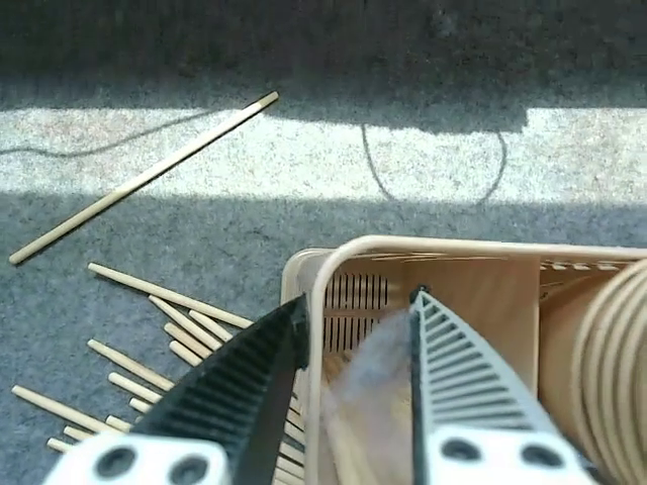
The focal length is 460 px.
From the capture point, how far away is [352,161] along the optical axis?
30.8cm

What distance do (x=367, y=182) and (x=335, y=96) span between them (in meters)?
0.066

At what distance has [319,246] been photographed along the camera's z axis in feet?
0.968

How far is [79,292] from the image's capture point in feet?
0.911

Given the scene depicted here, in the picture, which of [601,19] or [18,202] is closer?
[18,202]

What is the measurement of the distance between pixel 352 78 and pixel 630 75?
20.9 cm

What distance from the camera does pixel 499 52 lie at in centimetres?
33.3

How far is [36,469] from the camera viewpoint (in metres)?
0.256

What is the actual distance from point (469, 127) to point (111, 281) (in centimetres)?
25.7

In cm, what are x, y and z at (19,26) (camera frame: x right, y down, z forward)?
(-20.8, -14.8, 31.0)

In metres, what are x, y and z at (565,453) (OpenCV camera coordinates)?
(0.039, 0.034, 0.074)

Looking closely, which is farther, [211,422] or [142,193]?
[142,193]

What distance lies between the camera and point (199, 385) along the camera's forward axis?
9.7 cm

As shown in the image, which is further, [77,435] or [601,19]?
[601,19]

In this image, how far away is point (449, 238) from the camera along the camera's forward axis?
1.006 feet

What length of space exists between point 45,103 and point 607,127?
387 millimetres

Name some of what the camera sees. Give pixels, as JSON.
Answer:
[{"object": "thin cable", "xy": [375, 175]}]

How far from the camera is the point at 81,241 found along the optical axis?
28.4 centimetres
